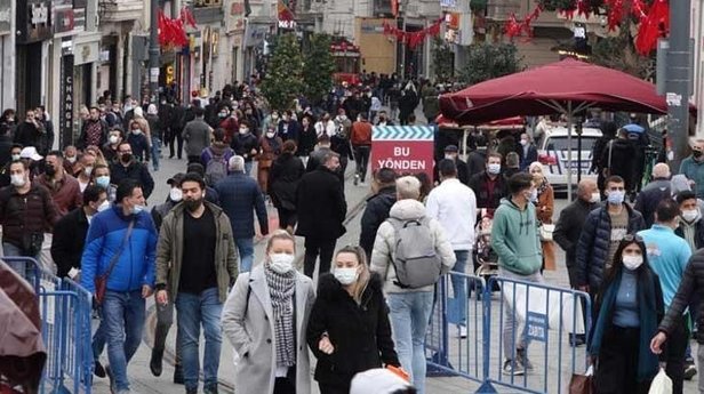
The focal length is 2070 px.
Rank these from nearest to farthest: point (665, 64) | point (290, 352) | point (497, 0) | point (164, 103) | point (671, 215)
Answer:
point (290, 352) < point (671, 215) < point (665, 64) < point (164, 103) < point (497, 0)

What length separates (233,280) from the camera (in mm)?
15117

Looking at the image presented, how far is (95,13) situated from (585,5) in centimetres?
1309

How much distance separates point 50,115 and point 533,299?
116ft

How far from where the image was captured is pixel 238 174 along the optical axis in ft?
68.8

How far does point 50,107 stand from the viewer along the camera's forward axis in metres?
49.3

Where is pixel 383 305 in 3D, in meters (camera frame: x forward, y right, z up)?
(12.61, 0.19, -0.66)

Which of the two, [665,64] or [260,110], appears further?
[260,110]

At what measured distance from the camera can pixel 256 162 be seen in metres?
38.3

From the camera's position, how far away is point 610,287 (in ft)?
45.0

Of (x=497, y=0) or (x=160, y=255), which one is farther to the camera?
(x=497, y=0)

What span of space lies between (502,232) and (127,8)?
4132 cm

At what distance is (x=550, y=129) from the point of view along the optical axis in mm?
40062

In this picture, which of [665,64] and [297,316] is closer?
[297,316]

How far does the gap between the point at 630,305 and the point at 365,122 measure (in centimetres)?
2780

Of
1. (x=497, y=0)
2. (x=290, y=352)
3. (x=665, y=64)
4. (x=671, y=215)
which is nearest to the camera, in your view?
(x=290, y=352)

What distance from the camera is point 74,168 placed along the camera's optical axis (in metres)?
23.5

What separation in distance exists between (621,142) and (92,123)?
9.87m

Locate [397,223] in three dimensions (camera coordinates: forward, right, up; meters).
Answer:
(14.80, 0.32, -0.19)

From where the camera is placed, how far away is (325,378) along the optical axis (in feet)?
40.9

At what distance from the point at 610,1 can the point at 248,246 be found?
911 inches

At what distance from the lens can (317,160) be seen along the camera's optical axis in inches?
1008

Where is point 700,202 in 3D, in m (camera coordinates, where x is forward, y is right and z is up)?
(18.22, 3.06, -0.05)
